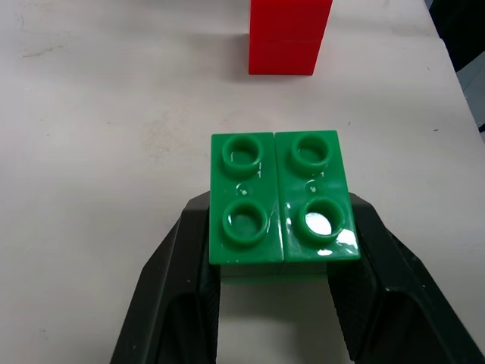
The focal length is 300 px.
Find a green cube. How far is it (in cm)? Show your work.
Location: (245, 230)
Edges: (242, 134), (246, 276)
Apparent span = √((246 - 242)² + (276 - 134)²) = 142 px
Physical span ≈ 3.6 cm
Distance from the camera = focal length · physical span / apparent span = 300 · 3.6 / 142 = 7.6 cm
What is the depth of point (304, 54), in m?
0.136
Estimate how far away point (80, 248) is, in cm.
10.2
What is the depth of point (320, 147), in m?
0.080
